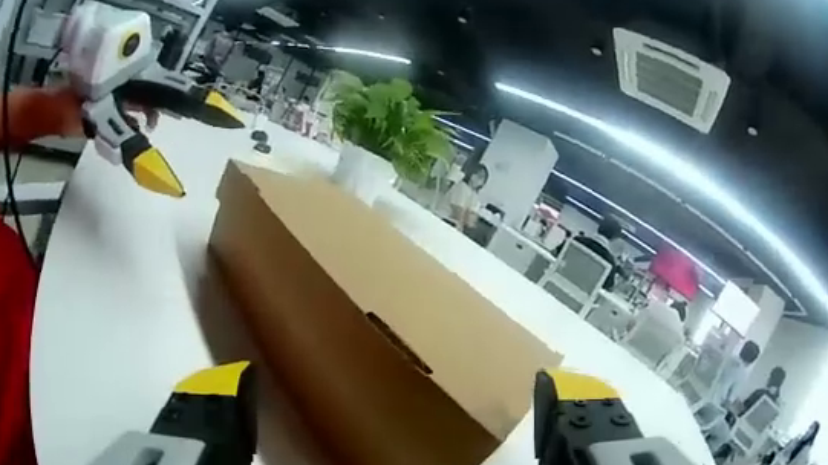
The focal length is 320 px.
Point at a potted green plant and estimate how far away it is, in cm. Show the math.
Position in the image: (392, 138)
Edge pixels: (341, 137), (445, 136)
Size in pixels = sqrt((445 - 341)^2 + (137 - 136)^2) = 104 px
Physical size ≈ 26.7 cm
Depth = focal length * physical size / size in pixels = 320 * 26.7 / 104 = 82.2 cm
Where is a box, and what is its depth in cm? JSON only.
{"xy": [409, 375], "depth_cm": 12.7}
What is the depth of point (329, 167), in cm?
108.8
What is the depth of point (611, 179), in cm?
410.1
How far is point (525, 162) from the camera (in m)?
4.611
